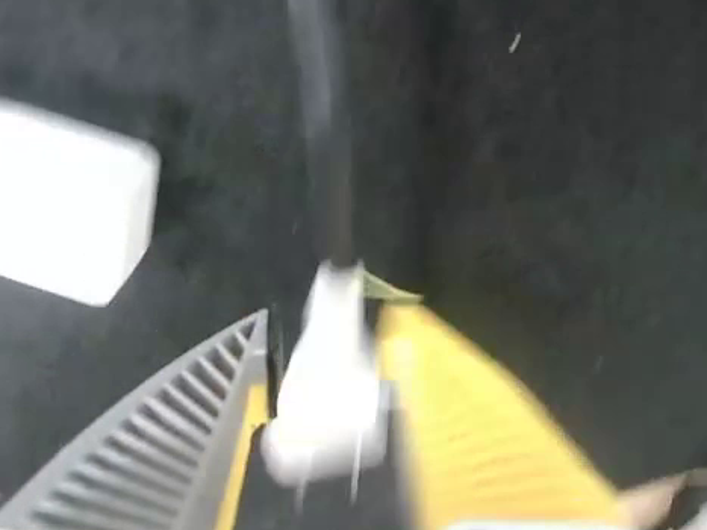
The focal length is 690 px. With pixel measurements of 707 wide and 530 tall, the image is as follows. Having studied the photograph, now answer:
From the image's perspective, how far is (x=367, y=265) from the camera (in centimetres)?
16.8

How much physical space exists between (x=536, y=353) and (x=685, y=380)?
0.038 metres

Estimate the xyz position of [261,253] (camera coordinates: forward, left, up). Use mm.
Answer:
(167, 23, 3)

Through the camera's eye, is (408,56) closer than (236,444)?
No

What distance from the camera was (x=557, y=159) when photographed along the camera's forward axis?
150 mm

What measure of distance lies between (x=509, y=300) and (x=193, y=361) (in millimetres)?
90

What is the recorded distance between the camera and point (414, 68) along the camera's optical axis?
139 mm

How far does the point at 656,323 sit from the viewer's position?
0.174 meters

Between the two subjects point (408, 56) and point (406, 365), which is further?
point (408, 56)

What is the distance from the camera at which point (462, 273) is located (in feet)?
0.551

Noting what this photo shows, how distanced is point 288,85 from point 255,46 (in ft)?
0.035

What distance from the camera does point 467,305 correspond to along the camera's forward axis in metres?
0.173

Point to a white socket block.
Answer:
[11, 196]

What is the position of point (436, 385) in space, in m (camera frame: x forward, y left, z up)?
(0.112, -0.013, -0.019)

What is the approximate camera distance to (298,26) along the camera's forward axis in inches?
5.30

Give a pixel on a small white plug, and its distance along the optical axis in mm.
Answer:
(324, 394), 120 mm

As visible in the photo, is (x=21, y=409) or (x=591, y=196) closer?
(x=591, y=196)

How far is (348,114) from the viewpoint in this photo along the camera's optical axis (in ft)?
0.475
